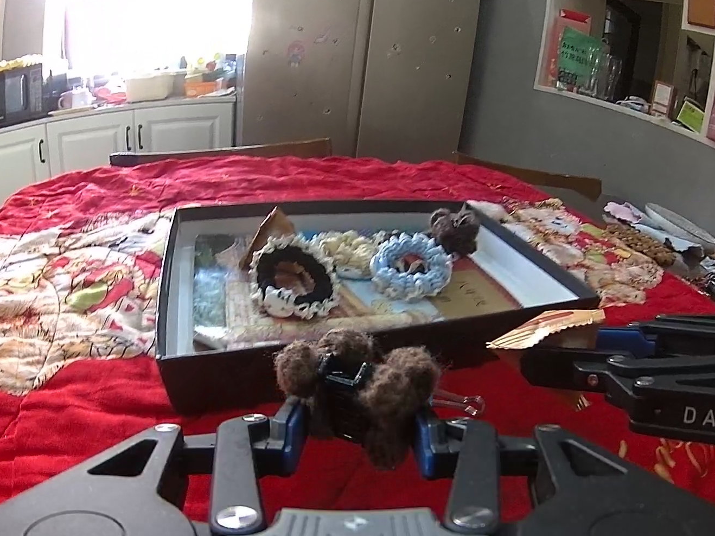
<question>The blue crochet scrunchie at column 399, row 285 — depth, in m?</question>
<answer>Around 0.306 metres.</answer>
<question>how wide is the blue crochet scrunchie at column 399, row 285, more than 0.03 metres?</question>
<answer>Yes.</answer>
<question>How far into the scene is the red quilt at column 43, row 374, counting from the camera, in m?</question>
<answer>Around 0.199 metres.</answer>
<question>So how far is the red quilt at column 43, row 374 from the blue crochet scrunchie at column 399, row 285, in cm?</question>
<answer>Around 26.4 centimetres.</answer>
